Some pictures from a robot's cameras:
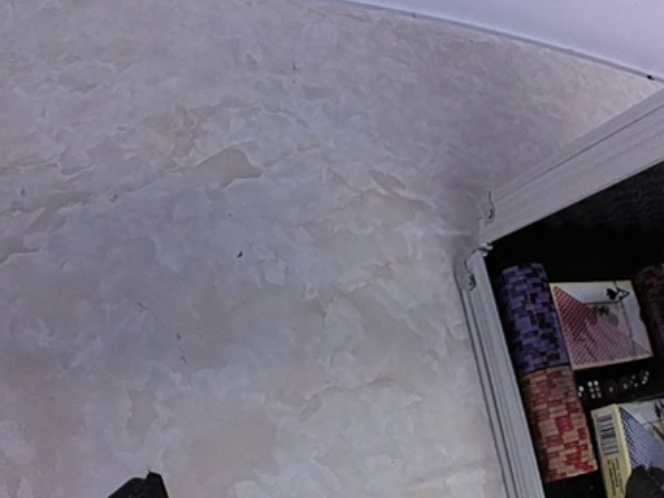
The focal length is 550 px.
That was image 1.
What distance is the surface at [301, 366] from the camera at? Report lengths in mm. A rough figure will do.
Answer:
Around 307 mm
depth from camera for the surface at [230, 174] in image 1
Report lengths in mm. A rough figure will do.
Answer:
Around 352 mm
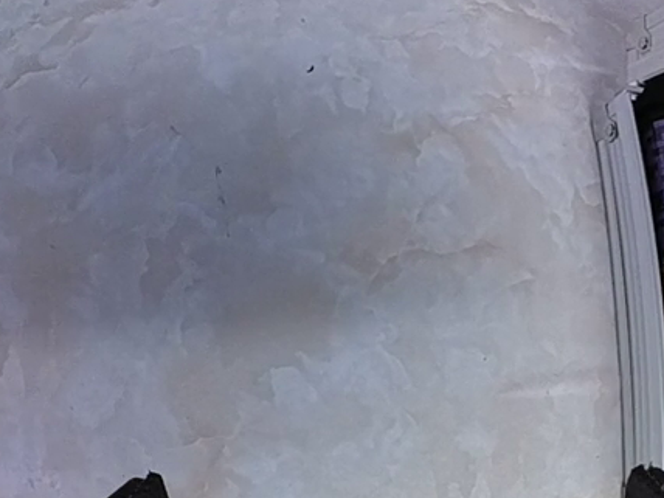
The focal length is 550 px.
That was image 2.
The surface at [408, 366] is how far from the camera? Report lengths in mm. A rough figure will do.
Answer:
Around 221 mm
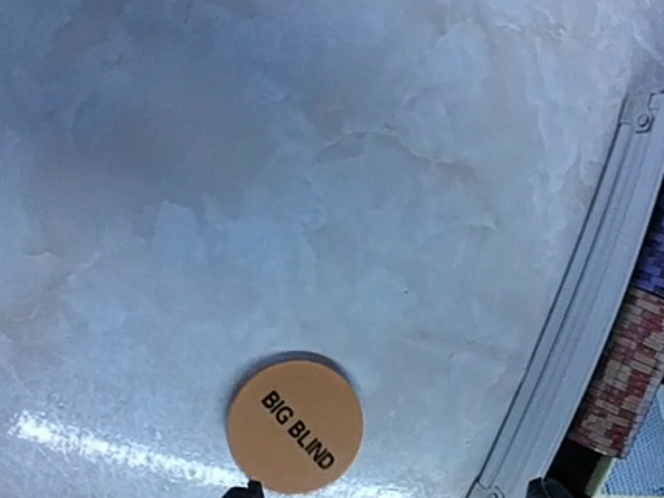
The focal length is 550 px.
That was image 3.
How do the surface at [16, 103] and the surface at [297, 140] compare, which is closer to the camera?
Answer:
The surface at [16, 103]
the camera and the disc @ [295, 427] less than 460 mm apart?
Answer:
Yes
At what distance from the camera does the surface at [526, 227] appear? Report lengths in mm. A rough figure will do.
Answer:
Around 211 mm
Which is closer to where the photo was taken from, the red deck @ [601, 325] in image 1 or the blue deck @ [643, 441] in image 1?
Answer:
The blue deck
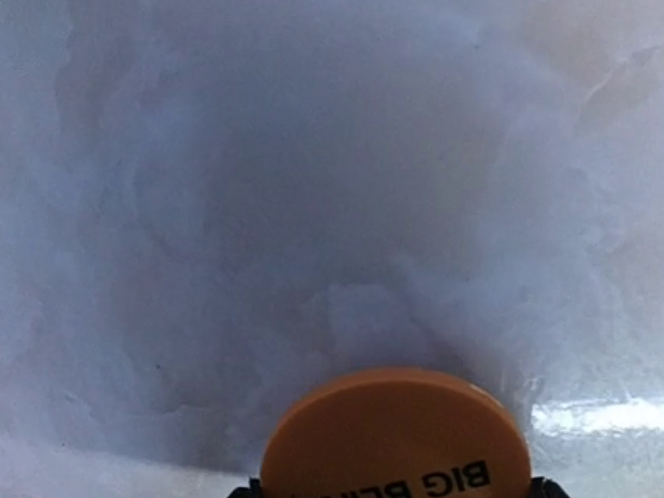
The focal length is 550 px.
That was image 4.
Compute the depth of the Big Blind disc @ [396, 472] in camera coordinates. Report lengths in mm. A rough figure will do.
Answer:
Around 87 mm
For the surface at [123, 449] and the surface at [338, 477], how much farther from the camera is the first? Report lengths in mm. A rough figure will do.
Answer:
Around 22 mm
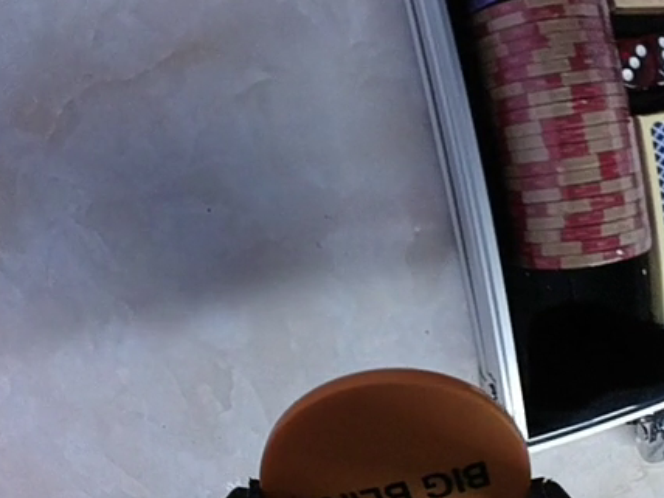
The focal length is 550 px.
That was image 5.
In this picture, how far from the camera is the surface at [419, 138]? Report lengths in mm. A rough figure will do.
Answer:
Around 161 mm
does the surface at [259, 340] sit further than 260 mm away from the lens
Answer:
No
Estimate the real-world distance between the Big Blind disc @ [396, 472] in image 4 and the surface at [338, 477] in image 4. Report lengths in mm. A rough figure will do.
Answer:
Around 10 mm
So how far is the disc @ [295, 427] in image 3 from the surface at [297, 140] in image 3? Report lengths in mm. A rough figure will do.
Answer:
Around 100 mm
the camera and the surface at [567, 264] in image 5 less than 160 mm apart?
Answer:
Yes
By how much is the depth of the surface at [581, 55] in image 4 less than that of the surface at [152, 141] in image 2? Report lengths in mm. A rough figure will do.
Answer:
147 mm
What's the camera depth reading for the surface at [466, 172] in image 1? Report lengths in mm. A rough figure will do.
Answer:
Around 419 mm
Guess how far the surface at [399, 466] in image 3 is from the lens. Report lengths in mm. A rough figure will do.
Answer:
Around 209 mm
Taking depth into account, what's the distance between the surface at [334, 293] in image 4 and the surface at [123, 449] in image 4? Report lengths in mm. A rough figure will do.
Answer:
Around 61 mm
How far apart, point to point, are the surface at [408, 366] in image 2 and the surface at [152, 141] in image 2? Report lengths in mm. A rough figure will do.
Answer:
Around 145 mm
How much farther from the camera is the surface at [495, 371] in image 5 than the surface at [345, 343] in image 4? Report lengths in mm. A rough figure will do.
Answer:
46 mm
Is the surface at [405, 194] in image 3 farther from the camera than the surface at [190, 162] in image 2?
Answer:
No
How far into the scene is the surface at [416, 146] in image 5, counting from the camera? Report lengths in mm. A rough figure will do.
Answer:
Around 161 mm
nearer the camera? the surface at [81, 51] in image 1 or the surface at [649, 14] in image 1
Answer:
The surface at [81, 51] in image 1
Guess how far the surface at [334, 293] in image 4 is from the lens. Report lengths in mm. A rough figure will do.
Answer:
Around 96 mm
